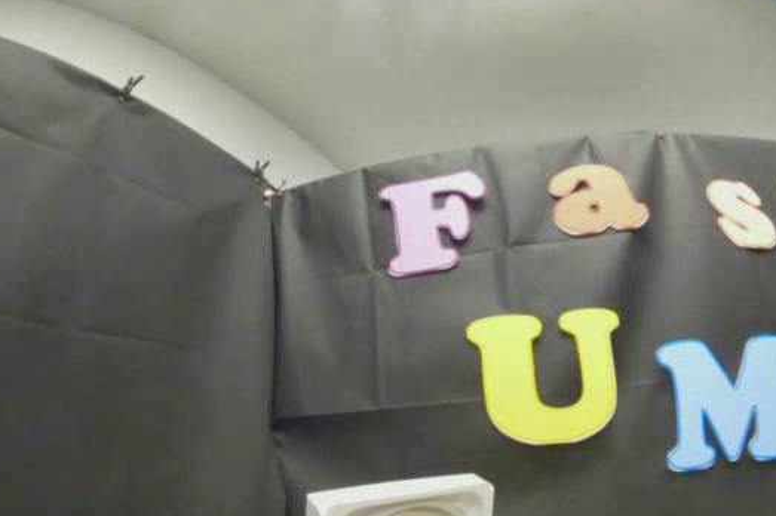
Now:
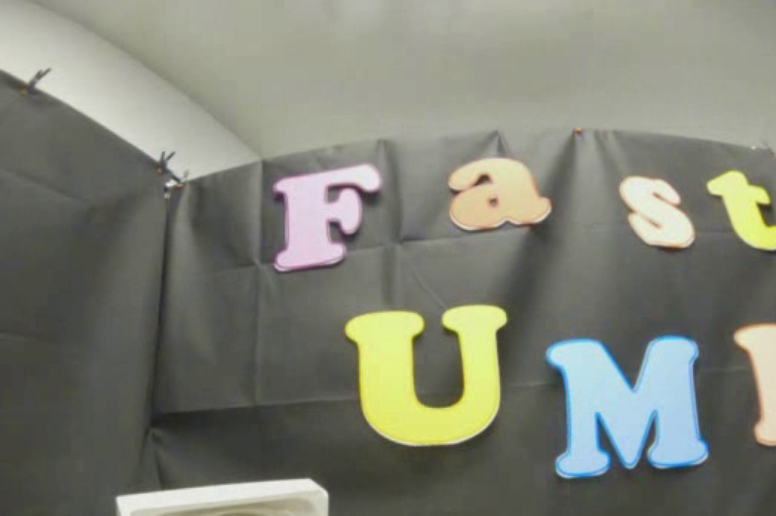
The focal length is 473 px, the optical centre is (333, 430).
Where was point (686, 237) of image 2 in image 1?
[770, 238]
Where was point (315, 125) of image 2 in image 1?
[400, 134]
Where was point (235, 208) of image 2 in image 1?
[341, 215]
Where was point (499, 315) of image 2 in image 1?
[611, 317]
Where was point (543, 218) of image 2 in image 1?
[643, 223]
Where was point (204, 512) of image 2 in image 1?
[390, 506]
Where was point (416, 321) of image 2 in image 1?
[534, 323]
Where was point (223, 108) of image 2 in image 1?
[298, 119]
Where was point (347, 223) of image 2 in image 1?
[457, 229]
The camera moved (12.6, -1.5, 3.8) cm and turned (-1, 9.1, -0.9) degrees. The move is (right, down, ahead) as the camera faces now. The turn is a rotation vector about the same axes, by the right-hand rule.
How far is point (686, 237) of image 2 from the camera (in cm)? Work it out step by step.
Same point in image 1: (770, 238)
Lens distortion: too large to triangulate
Depth by eye ≈ 82.7 cm
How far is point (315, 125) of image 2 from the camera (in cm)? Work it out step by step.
Same point in image 1: (400, 134)
Lens distortion: too large to triangulate
Depth by eye ≈ 254.9 cm
